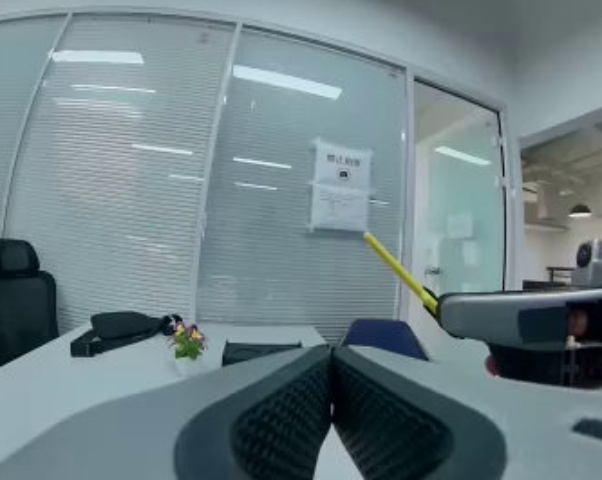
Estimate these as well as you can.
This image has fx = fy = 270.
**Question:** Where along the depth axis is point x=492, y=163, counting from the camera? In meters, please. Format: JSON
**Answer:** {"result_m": 1.669}

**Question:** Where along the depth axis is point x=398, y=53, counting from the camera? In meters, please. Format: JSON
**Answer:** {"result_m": 1.461}

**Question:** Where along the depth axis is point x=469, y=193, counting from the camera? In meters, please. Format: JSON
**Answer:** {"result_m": 1.605}

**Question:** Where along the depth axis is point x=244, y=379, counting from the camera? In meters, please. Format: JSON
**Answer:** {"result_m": 0.082}

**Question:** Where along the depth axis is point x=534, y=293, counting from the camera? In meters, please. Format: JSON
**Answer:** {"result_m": 0.126}

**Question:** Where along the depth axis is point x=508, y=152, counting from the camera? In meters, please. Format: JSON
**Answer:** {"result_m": 1.636}

